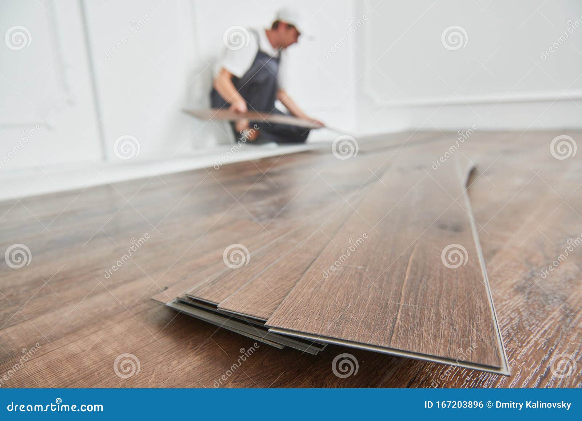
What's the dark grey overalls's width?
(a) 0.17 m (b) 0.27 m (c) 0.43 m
(c) 0.43 m
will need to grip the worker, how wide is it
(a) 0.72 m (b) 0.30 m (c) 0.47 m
(c) 0.47 m
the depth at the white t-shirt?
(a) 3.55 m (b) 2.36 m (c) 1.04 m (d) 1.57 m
(a) 3.55 m
